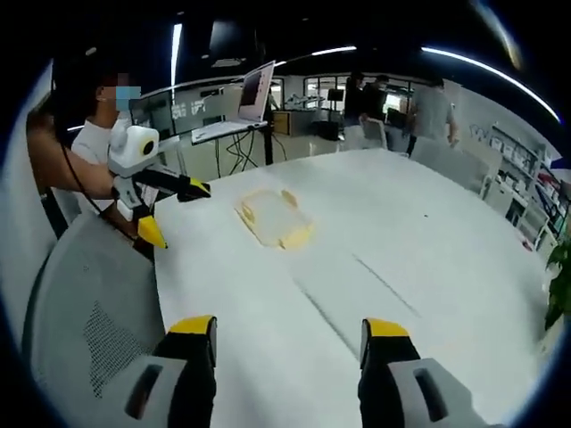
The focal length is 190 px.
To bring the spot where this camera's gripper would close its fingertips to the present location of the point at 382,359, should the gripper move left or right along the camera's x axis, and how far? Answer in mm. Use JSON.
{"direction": "right", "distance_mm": 28}

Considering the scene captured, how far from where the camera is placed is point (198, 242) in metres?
0.33

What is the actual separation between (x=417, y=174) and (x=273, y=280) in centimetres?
74.0

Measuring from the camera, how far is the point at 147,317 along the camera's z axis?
0.21 meters

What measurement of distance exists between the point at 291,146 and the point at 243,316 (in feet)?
11.36

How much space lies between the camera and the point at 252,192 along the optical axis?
0.48 metres

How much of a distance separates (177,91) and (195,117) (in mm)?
942

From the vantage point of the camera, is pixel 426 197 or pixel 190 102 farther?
pixel 190 102

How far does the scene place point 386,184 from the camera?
525 millimetres

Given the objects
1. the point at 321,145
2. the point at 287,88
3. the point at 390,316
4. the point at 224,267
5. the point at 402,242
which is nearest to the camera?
the point at 390,316

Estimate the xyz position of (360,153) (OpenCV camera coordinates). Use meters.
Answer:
(0.350, -0.352, 0.794)

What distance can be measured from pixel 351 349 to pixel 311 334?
52mm

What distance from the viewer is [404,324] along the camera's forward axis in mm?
191

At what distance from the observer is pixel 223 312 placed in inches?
8.67

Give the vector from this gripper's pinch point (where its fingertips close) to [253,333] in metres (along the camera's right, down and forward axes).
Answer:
(-0.051, 0.072, 0.072)

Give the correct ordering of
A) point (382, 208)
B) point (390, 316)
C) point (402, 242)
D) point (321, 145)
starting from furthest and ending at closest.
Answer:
1. point (321, 145)
2. point (382, 208)
3. point (402, 242)
4. point (390, 316)

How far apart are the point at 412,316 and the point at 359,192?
351 millimetres

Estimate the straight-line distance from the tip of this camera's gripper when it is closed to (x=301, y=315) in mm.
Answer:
106

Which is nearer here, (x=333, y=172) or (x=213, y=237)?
(x=213, y=237)

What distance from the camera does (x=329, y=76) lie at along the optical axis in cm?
368.1

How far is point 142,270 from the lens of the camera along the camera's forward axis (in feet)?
0.84

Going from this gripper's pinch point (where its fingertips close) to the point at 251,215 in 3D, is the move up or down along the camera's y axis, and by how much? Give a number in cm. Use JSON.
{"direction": "up", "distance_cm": 7.9}

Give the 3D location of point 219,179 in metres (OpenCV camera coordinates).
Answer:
(-0.212, -0.153, 0.555)

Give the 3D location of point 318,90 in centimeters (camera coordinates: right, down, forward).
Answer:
(85.9, -371.2, 402.7)

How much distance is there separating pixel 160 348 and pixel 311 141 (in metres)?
4.08

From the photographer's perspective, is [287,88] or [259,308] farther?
[287,88]

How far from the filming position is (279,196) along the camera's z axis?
0.45 metres
